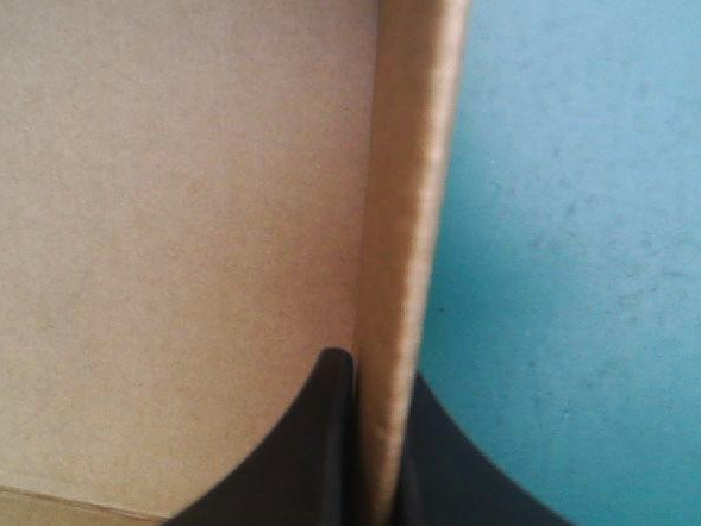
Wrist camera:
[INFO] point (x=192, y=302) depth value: 6.8 in
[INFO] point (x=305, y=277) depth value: 6.6 in
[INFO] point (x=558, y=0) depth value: 6.3 in
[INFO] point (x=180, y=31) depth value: 6.1 in
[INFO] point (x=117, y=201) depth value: 6.6 in
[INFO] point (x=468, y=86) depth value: 6.6 in
